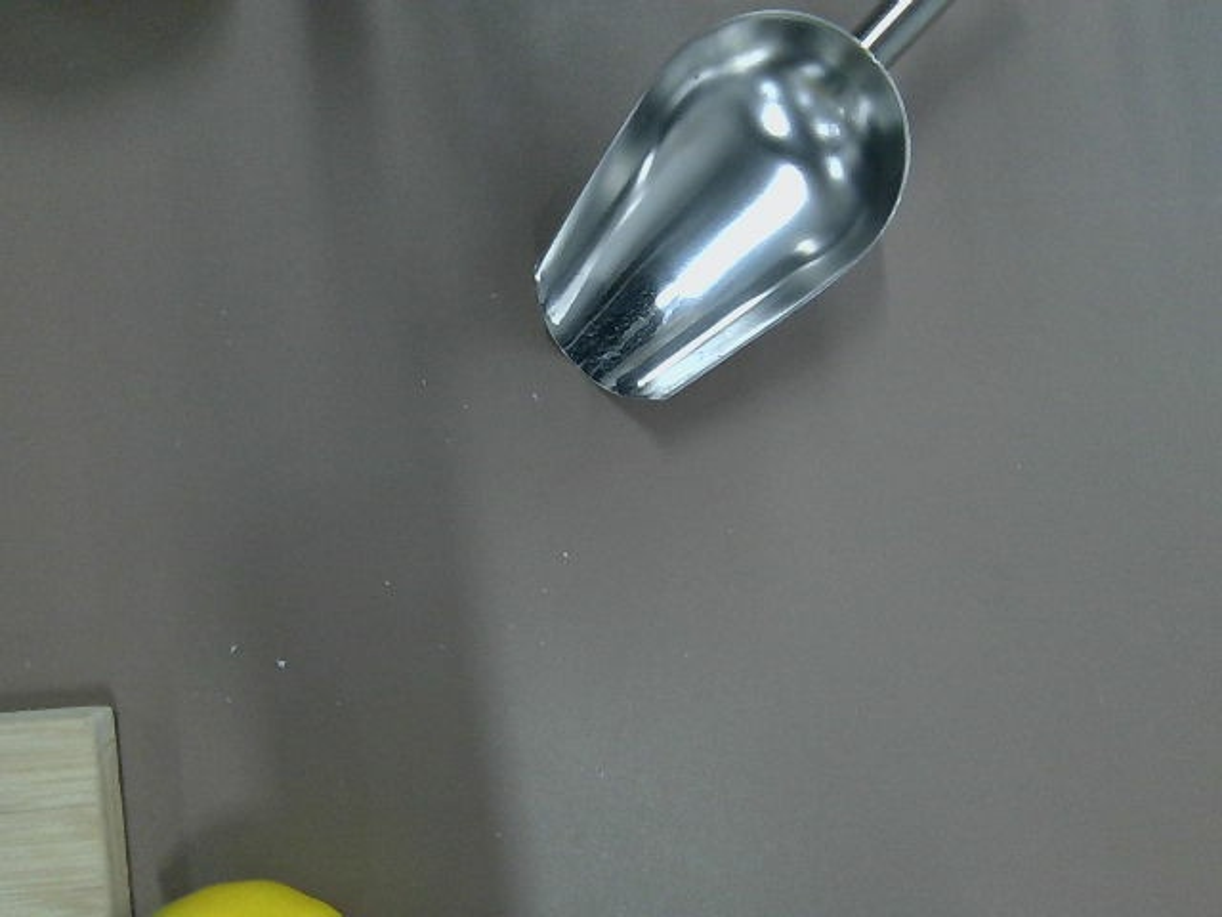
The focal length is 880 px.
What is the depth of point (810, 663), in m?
0.347
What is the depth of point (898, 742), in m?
0.347
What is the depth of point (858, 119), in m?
0.316
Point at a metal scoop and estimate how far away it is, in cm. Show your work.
Location: (753, 176)
Edge pixels: (642, 101), (861, 254)
Span in pixels = √((861 − 642)² + (254 − 101)²) = 267 px
True span ≈ 9.6 cm
Distance from the camera = focal length × true span ÷ span in pixels = 880 × 9.6 ÷ 267 = 31.6 cm
